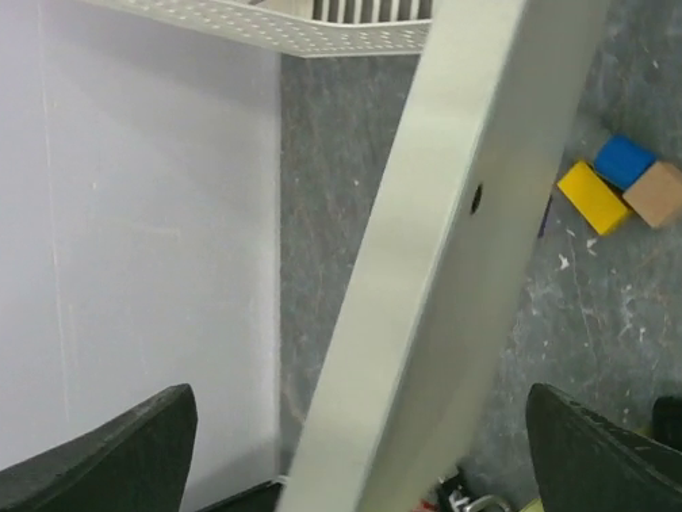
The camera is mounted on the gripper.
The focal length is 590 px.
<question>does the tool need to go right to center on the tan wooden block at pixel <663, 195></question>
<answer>Yes.</answer>
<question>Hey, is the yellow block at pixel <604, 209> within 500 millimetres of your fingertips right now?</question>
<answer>Yes.</answer>
